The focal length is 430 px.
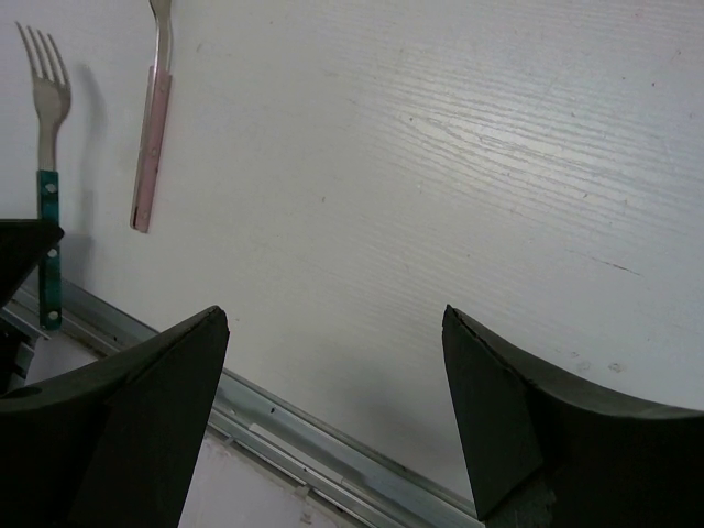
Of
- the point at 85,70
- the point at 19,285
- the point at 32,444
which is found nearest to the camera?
the point at 32,444

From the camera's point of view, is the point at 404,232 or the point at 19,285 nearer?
the point at 404,232

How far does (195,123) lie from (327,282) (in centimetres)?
14.9

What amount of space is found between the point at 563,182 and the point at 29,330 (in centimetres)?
42.2

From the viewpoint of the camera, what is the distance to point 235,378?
0.981ft

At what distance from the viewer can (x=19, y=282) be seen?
0.913 feet

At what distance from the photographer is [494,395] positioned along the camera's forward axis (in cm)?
9.6

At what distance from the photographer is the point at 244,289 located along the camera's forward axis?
0.962 feet

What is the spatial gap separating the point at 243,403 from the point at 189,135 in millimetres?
192

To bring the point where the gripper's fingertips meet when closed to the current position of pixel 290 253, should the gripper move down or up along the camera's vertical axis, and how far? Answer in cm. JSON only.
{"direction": "up", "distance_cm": 2.8}

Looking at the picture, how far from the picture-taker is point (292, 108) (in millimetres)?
277

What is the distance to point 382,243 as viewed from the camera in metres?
0.260

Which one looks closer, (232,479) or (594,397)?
(594,397)

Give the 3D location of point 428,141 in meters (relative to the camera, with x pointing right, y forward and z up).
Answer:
(0.044, 0.249, 0.075)

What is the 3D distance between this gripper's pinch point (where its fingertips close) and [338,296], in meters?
0.122

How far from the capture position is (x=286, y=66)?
27.7 cm

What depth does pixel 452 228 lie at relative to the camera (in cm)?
24.7

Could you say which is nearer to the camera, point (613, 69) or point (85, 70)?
point (613, 69)

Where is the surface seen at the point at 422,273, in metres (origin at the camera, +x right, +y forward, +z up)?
(0.041, 0.253, -0.002)

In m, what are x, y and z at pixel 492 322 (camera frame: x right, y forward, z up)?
(0.078, 0.241, -0.029)

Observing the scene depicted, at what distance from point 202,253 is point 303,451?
15.2 cm

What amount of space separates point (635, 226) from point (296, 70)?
21.6 cm

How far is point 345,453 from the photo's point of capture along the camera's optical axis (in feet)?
0.901

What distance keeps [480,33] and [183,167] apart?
0.696 ft

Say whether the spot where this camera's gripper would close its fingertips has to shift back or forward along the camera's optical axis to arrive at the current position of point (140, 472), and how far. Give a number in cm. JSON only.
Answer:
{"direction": "back", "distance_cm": 6.1}

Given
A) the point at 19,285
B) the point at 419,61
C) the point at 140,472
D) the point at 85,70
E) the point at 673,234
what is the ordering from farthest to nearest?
the point at 85,70
the point at 19,285
the point at 419,61
the point at 673,234
the point at 140,472

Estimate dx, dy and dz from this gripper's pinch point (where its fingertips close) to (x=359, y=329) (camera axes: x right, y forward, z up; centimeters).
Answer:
(1.1, 11.8, -2.0)
